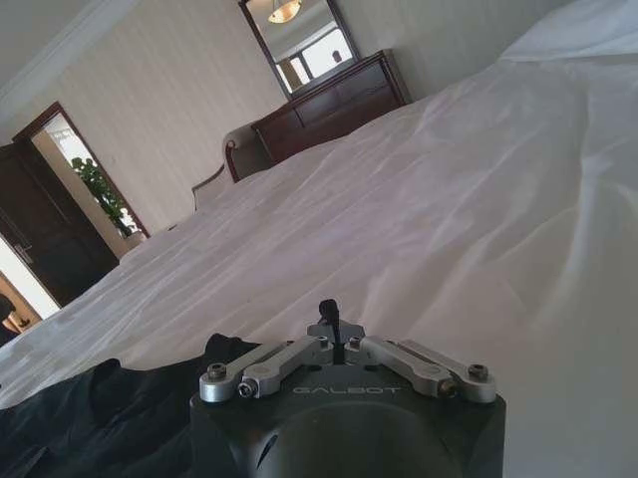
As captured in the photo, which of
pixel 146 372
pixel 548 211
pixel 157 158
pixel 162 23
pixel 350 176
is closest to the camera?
pixel 548 211

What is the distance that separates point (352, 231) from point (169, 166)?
12.971ft

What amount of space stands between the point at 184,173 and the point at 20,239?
6.510 ft

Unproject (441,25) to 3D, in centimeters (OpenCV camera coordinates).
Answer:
(92.6, -160.2, 282.9)

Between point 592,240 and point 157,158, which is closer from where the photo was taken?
point 592,240

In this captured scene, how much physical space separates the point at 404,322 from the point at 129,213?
472.9cm

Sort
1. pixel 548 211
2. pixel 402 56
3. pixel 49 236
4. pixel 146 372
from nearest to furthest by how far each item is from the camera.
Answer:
pixel 548 211 < pixel 146 372 < pixel 402 56 < pixel 49 236

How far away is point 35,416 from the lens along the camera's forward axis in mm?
394

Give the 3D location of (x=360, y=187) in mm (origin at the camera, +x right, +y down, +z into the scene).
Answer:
(67, -82, 571)

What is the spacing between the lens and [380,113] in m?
2.769

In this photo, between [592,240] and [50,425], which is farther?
[50,425]

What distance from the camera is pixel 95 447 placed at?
0.299 meters

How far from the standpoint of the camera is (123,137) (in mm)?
4012

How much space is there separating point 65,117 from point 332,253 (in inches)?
185.57

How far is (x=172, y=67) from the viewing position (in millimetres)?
3534

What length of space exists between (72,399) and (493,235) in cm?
41.2

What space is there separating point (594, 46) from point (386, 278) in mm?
623

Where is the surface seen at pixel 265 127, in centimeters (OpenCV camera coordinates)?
(-38.2, -90.7, 305.2)

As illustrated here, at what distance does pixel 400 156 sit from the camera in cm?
61.6

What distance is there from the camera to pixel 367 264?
1.188ft

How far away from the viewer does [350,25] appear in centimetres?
299.1

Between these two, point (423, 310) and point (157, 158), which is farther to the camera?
point (157, 158)

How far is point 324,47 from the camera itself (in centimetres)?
309.7
